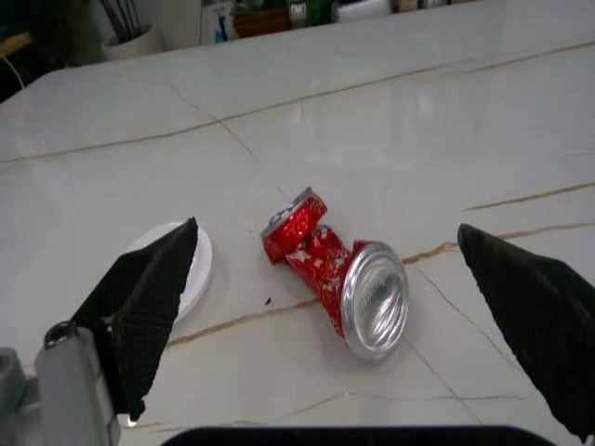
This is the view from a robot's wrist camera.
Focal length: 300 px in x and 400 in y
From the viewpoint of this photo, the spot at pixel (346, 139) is 36.1 cm away.
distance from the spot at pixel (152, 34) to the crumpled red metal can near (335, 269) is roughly 241.8 cm
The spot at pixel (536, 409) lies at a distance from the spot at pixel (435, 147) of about 21.0 cm.
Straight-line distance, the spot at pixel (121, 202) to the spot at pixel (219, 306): 20.9 cm.
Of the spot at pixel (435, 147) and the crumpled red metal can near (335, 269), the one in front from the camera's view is the crumpled red metal can near (335, 269).
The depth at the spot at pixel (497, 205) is 25.9 cm.
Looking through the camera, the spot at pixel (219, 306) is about 25.1 cm away.
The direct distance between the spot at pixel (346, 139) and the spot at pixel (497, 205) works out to 16.7 cm.
